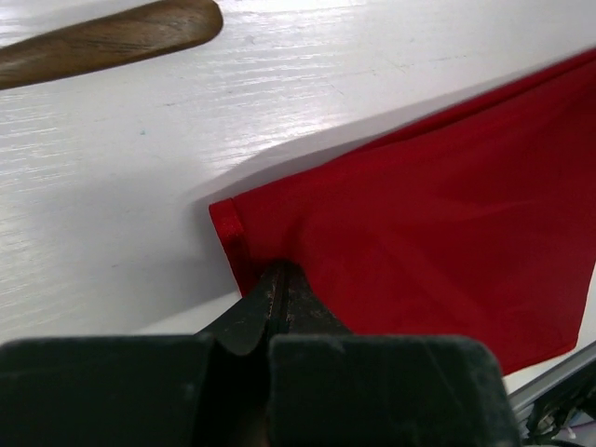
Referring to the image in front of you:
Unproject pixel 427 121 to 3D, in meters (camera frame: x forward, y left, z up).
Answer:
(0.154, -0.054, 0.046)

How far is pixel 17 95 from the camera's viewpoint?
91mm

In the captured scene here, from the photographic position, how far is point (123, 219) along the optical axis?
0.383 ft

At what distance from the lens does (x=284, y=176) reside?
5.36 inches

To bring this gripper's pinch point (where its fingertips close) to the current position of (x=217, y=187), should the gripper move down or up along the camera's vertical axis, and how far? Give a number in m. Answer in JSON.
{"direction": "up", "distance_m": 0.030}

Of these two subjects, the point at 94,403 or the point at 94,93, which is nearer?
the point at 94,403

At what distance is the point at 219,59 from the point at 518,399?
42.9cm

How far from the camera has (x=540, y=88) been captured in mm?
172

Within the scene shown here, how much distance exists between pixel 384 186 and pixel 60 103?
0.118 meters

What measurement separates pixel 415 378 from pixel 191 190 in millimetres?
106

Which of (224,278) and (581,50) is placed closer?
(224,278)

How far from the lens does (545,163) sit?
0.661 ft

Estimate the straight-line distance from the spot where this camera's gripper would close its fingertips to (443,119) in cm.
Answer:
9.3

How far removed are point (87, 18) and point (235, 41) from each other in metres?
0.038

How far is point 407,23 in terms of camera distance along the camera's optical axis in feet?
0.428

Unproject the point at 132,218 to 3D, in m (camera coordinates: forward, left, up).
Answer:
(0.118, 0.055, 0.003)

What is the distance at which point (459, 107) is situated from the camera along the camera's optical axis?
6.26 inches

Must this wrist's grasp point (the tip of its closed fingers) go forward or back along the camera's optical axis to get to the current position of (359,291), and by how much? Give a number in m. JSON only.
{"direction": "forward", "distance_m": 0.028}

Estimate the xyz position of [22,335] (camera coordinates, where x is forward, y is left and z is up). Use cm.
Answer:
(11.9, 9.2, -3.5)

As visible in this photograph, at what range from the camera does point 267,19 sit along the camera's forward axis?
109 mm

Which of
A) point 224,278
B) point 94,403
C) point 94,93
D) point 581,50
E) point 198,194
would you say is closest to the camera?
point 94,403

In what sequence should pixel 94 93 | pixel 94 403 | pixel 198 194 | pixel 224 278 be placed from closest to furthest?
pixel 94 403 → pixel 94 93 → pixel 198 194 → pixel 224 278

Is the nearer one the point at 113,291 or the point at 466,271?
the point at 113,291

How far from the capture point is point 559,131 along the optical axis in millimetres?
193

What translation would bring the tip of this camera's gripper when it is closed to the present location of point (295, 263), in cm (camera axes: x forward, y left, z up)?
(0.3, -0.4, 0.2)

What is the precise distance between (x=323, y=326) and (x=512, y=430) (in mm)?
54

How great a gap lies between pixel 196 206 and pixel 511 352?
264 millimetres
